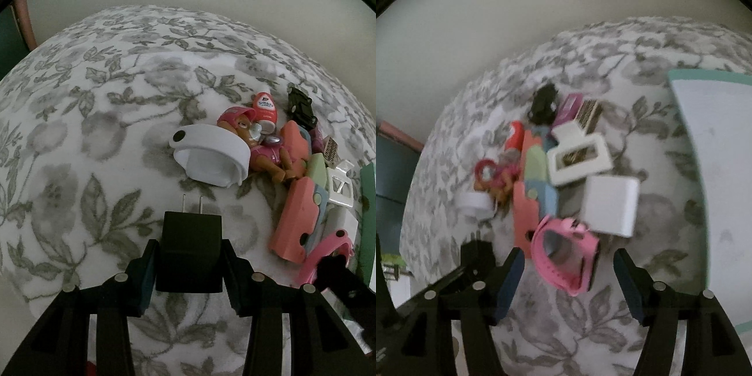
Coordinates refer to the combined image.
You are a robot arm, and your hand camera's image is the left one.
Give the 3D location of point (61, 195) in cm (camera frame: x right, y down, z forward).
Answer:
(-11.1, 0.5, 12.8)

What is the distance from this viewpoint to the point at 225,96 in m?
0.182

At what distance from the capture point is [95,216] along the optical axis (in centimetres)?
12.7

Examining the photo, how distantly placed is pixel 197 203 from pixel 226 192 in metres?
0.026

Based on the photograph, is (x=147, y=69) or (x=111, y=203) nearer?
(x=111, y=203)

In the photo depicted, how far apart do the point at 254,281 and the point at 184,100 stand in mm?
173

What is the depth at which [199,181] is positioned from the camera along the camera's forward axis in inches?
5.73

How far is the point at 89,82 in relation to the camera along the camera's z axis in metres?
0.174

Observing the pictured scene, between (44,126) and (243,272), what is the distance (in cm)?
23.9

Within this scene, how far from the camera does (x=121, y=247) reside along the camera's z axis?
0.401 ft

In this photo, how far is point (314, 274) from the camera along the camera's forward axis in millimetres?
97

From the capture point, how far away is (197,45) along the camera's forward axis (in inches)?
8.75

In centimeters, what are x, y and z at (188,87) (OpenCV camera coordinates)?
(0.1, -11.4, 18.0)

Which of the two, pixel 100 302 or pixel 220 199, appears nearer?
pixel 100 302

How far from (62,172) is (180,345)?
0.594 feet

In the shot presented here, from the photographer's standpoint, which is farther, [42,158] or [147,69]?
[147,69]

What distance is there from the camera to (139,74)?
0.182m

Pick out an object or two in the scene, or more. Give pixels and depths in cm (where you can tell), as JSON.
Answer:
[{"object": "white band", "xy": [211, 158]}, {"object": "black plug adapter", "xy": [190, 249], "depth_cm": 10.0}, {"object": "red bottle", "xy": [265, 112], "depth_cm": 15.9}, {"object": "pink toy pup", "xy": [260, 148], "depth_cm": 13.4}, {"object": "floral cloth", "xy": [73, 145], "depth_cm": 14.4}]
